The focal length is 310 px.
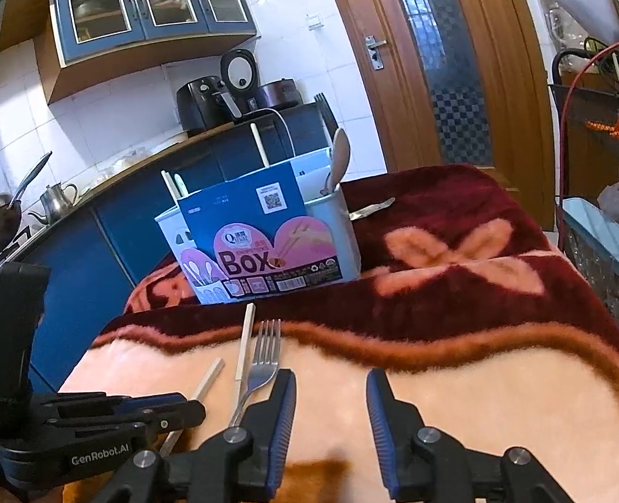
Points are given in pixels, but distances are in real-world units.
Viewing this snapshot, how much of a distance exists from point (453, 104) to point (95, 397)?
1.52 m

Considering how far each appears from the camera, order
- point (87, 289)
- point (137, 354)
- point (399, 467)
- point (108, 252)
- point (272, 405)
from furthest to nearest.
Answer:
point (108, 252)
point (87, 289)
point (137, 354)
point (272, 405)
point (399, 467)

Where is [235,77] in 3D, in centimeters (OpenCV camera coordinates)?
(-40.5, -95.3, 143.4)

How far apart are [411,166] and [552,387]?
4.821 feet

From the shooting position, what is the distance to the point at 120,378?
0.837 feet

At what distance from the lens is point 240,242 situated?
0.27 metres

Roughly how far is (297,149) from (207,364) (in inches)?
50.81

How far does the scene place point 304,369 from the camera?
19.6 cm

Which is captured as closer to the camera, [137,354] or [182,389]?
[182,389]

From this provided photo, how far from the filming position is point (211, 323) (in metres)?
0.28

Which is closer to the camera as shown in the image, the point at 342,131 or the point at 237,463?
the point at 237,463

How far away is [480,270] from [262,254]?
0.615 ft

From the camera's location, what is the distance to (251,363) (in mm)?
218

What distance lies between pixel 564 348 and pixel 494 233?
0.17 metres

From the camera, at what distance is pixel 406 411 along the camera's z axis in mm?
83

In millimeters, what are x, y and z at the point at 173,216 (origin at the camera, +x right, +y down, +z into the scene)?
(-136, -39, 288)

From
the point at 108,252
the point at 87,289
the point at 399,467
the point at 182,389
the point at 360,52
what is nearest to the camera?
the point at 399,467

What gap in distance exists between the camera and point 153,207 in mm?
818

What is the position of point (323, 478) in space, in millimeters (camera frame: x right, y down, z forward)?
(6, 112, 122)

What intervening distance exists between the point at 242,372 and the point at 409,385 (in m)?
0.12

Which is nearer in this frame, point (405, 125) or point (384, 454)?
point (384, 454)

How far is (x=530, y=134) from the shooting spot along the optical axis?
105.0 cm

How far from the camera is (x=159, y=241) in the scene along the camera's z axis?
0.84 meters
